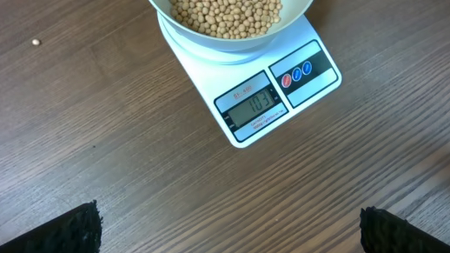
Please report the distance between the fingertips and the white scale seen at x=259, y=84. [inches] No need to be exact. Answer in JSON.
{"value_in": 9}
